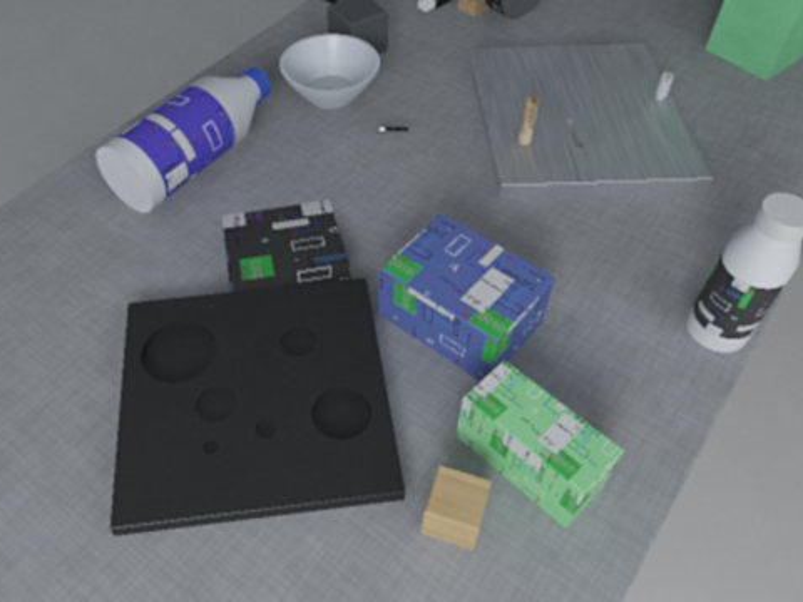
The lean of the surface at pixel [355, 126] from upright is 90 degrees.
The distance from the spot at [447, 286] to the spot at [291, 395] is 13 cm.
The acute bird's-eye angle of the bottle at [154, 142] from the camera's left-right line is 56 degrees.
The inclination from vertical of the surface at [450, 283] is 90 degrees.
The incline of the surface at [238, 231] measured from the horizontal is 11 degrees.
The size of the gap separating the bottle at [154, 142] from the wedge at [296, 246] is 4 cm.
